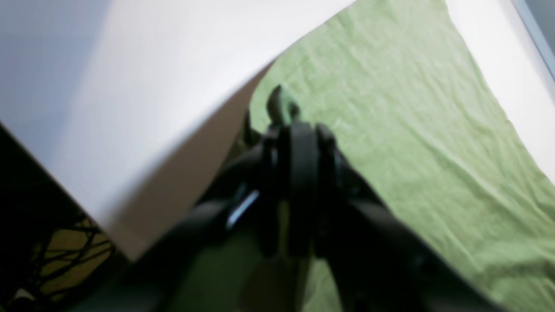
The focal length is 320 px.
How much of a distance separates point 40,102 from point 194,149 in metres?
0.08

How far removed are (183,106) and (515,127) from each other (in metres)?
0.48

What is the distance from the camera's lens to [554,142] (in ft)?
1.71

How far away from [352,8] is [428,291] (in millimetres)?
339

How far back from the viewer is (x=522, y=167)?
1.407 feet

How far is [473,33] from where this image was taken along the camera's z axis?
0.47 metres

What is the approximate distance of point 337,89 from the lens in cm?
29.1

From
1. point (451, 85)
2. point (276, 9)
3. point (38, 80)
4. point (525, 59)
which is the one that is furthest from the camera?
point (525, 59)

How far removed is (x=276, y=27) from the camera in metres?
0.28

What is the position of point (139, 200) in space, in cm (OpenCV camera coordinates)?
(-7.9, 2.5, 18.6)

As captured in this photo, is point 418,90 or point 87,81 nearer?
point 87,81

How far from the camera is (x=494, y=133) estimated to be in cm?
41.2

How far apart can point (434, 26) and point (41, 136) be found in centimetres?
44.1

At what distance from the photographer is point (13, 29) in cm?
17.8

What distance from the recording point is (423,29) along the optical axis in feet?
1.30

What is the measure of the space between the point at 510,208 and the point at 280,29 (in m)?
0.35

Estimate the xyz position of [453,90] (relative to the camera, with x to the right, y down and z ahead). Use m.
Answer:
(0.222, -0.083, 0.394)

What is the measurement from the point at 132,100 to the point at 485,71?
48.2 cm

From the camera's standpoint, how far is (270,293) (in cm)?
20.6

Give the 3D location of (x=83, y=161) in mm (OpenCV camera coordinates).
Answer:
(-105, 3, 178)

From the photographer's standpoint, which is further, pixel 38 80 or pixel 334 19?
pixel 334 19

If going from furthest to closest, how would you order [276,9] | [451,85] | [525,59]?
[525,59] → [451,85] → [276,9]

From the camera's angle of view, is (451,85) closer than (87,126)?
No
